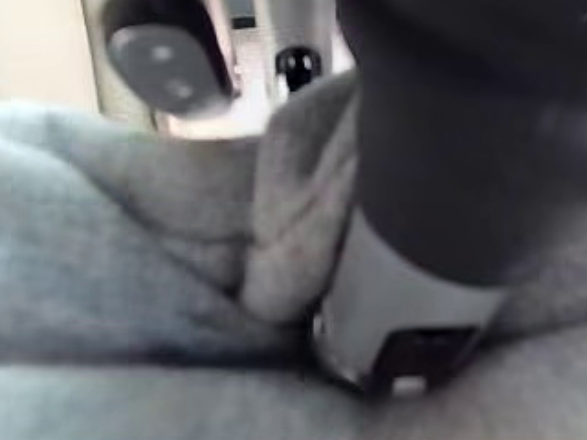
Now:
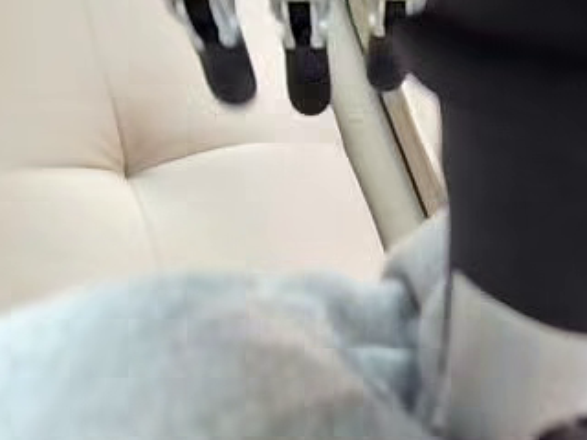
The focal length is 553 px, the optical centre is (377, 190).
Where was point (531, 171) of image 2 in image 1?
on the gripper
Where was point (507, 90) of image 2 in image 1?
on the gripper
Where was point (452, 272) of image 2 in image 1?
on the gripper
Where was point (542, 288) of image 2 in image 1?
on the gripper
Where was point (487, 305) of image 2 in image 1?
on the gripper
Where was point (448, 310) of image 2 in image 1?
on the gripper
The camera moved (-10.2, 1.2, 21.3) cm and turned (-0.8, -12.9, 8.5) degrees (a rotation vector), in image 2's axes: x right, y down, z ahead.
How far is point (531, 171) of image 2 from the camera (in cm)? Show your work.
Same point in image 1: it moves with the camera, so can't triangulate
Depth ≈ 5.8 cm
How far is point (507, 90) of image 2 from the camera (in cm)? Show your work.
Same point in image 1: it moves with the camera, so can't triangulate
Depth ≈ 5.4 cm
